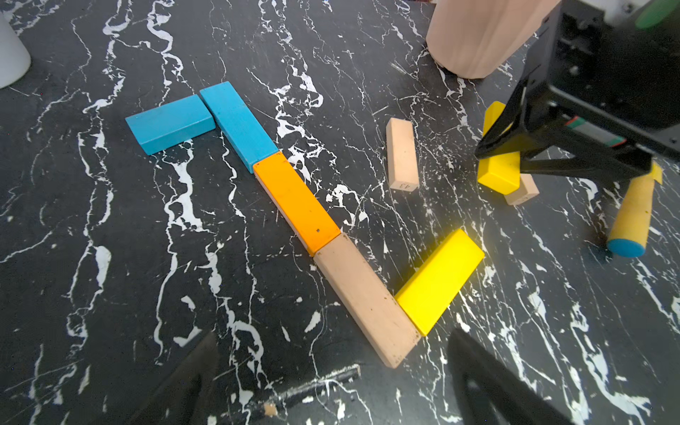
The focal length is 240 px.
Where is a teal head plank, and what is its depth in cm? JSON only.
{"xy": [251, 142], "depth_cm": 20.7}
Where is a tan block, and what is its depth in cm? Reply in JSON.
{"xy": [386, 325], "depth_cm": 16.6}
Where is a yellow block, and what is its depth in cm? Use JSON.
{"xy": [426, 295], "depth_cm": 17.9}
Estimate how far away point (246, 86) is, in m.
0.253
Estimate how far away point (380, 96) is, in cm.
28.7
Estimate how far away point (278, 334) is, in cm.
16.5
